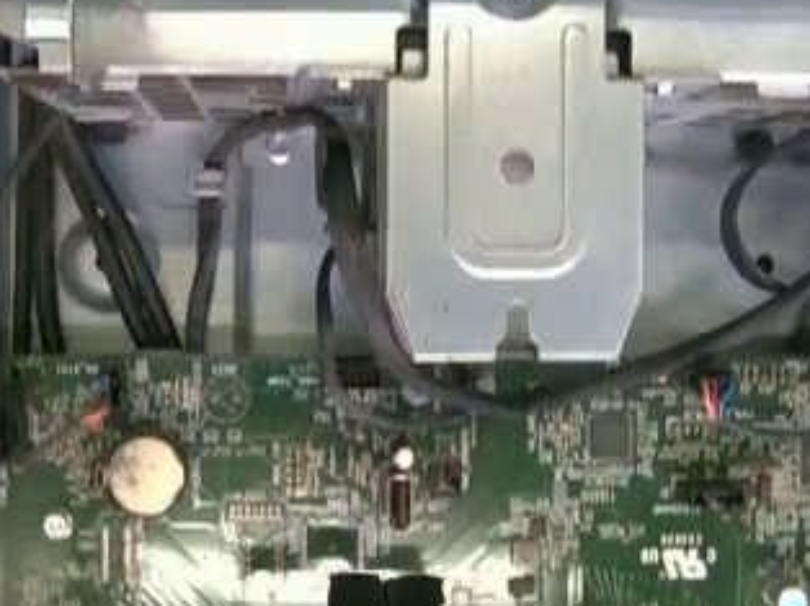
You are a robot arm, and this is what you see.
[request] To pick up the coin battery, how wide is it across? No need to be exact. Say it as you would aloud.
[reply] Two centimetres
[request] What distance is the coin battery from the camera at? No need to be exact. Say it as you would aloud.
[reply] Twenty-six centimetres
